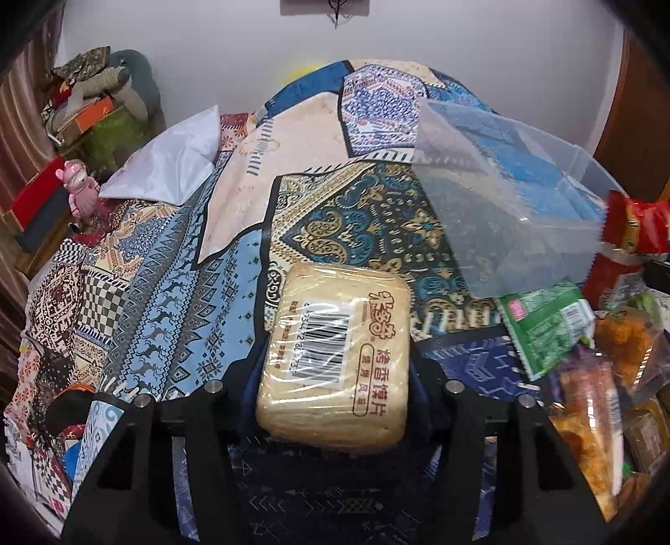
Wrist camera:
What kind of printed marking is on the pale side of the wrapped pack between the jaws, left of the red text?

It has a barcode printed on a white patch.

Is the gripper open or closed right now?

The gripper is open, with its two jaws spread apart.

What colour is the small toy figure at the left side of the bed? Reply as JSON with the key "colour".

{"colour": "pink"}

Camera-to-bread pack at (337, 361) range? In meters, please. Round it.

Around 0.09 metres

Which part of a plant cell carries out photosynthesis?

The chloroplast

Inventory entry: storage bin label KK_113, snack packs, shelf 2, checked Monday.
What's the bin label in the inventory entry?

The bin label is KK_113.

